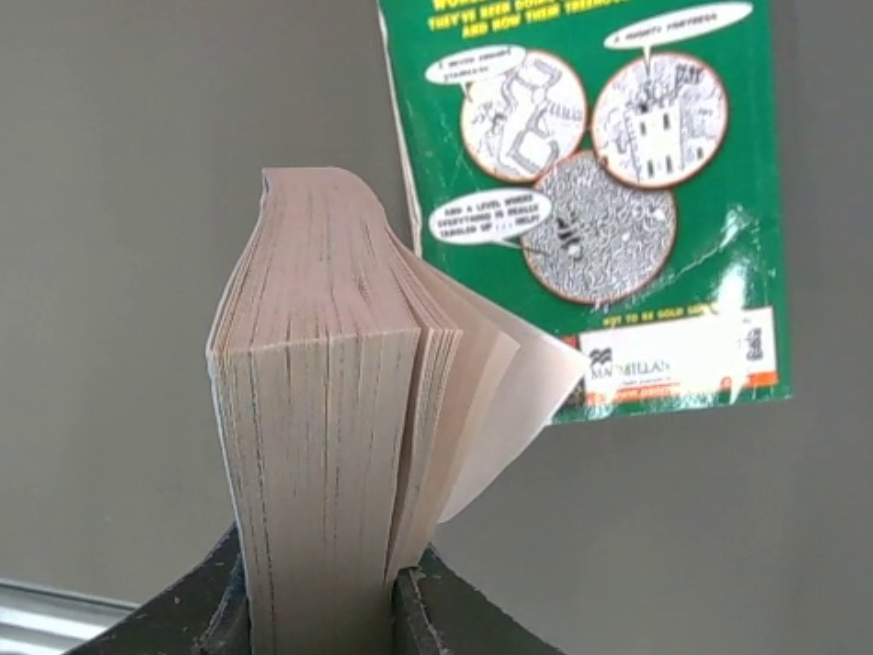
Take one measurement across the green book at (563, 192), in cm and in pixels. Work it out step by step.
True size ≈ 13.0 cm
Opposite edges: (409, 202), (778, 179)
Size in pixels = √((778 − 409)² + (202 − 179)²) = 370 px
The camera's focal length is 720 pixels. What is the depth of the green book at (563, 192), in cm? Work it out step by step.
Depth = focal length × true size / size in pixels = 720 × 13.0 / 370 = 25.3 cm
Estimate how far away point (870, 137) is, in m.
0.26
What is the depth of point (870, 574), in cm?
28.6
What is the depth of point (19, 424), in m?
0.38
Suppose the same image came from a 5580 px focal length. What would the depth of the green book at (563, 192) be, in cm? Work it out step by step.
Depth = focal length × true size / size in pixels = 5580 × 13.0 / 370 = 196.1 cm
